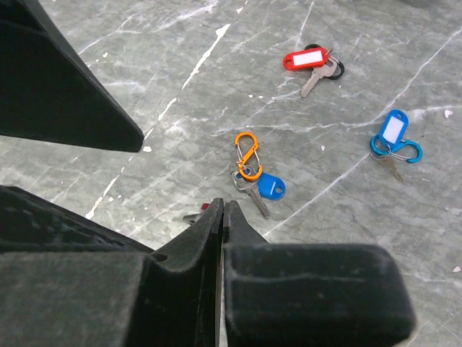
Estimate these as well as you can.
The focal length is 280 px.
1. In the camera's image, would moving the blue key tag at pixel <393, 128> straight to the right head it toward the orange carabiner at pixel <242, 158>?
no
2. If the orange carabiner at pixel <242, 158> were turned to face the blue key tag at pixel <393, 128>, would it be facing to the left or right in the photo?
right
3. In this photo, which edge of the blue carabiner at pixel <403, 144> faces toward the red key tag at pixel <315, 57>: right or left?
left
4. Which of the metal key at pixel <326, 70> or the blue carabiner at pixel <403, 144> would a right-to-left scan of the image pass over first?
the blue carabiner
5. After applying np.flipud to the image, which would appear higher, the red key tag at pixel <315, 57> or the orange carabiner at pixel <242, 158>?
the orange carabiner
